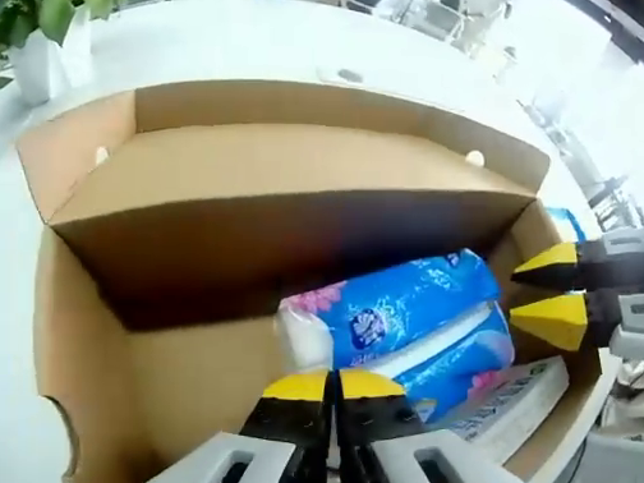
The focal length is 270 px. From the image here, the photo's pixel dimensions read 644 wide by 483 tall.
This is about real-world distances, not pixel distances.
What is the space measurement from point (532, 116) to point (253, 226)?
2833mm

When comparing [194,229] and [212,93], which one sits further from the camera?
[212,93]

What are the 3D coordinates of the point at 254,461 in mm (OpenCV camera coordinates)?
(-17, 53, 48)

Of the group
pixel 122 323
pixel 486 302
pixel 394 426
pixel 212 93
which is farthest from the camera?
pixel 212 93

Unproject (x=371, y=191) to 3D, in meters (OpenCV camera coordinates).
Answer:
(0.020, -0.021, 0.107)

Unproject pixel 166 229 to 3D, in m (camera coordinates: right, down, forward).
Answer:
(-0.059, -0.005, 0.091)

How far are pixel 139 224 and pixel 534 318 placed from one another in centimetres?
18.6

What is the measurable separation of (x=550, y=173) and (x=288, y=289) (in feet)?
2.035

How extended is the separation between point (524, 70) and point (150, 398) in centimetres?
485.0

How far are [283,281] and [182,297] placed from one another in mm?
61

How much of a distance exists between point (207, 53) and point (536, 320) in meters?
0.470

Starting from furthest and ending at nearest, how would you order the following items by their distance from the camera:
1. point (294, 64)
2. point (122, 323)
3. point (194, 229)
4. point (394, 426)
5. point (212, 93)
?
point (294, 64) → point (212, 93) → point (122, 323) → point (194, 229) → point (394, 426)

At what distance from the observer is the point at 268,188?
9.5cm

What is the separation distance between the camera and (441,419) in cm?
11.9

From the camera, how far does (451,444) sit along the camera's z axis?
4.9cm

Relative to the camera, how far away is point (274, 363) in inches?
5.66

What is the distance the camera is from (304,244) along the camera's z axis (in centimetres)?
12.7

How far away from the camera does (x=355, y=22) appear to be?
557 mm

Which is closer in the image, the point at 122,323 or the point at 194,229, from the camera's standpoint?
the point at 194,229

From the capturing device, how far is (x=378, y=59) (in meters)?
0.417

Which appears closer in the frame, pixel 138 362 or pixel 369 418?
pixel 369 418

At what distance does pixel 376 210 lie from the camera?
119mm

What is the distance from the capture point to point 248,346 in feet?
0.476
